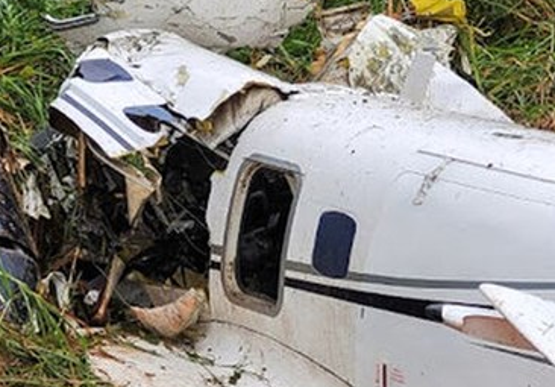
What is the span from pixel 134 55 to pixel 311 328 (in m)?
2.71

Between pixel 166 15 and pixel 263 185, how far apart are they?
265 cm

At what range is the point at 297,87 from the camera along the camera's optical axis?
29.5 ft

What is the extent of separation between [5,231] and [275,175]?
180 cm

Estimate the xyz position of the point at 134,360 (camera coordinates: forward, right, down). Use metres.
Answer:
(8.59, -0.83, 0.97)

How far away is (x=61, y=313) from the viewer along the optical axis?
866 centimetres

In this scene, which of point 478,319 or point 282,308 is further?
point 282,308

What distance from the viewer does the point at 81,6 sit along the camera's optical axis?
1437cm

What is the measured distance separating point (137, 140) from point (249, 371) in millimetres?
1510

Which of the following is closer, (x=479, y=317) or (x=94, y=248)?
(x=479, y=317)

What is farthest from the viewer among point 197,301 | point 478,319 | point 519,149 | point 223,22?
point 223,22

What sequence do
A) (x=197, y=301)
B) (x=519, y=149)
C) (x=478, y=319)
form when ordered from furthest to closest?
(x=197, y=301) → (x=519, y=149) → (x=478, y=319)

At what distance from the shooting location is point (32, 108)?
11605 mm

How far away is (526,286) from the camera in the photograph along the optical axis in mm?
6662

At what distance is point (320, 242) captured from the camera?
7.70 meters

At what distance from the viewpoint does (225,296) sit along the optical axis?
847 centimetres

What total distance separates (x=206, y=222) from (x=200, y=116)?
631mm

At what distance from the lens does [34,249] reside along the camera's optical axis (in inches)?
363

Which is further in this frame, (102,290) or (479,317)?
(102,290)

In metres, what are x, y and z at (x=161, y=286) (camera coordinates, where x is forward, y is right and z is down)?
(9.14, -0.72, 0.57)

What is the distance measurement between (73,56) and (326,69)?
8.57 ft

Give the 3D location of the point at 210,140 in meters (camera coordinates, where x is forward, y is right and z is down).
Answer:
(8.68, -0.40, -0.31)

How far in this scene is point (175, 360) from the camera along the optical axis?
858 centimetres
